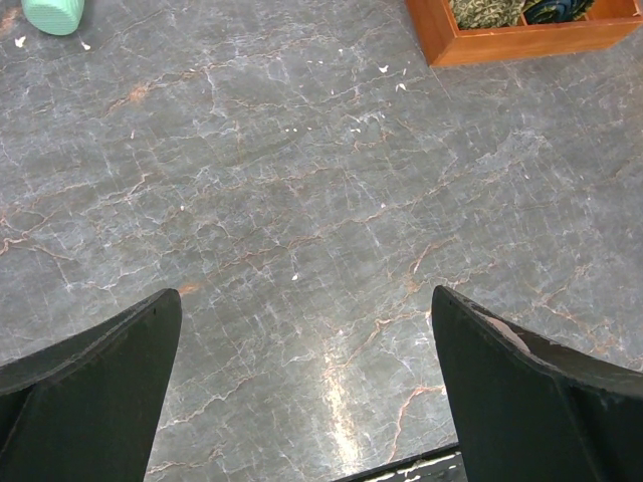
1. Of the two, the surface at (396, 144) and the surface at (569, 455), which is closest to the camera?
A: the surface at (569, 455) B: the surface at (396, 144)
A
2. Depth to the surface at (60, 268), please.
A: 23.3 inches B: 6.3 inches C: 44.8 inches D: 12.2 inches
D
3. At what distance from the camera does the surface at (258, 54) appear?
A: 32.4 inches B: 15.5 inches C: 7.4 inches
B
